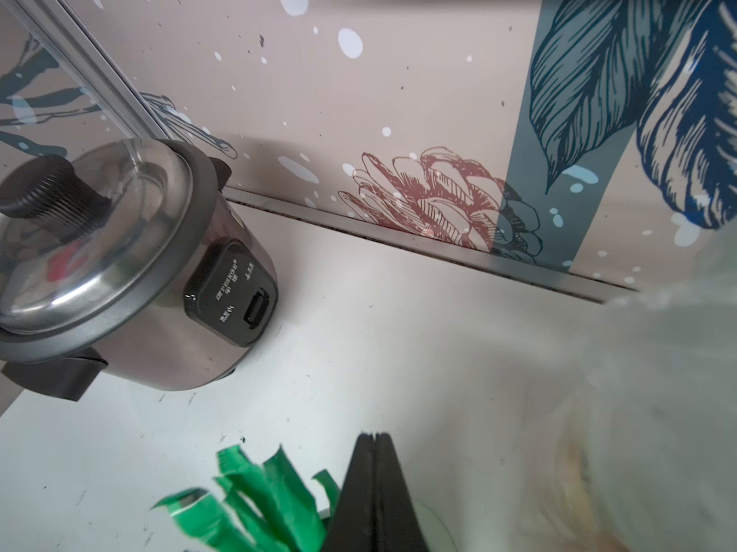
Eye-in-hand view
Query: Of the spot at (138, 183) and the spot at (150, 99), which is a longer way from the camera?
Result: spot at (150, 99)
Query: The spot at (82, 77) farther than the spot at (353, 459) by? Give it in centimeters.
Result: 34.6
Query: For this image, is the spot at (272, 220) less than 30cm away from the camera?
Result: No.
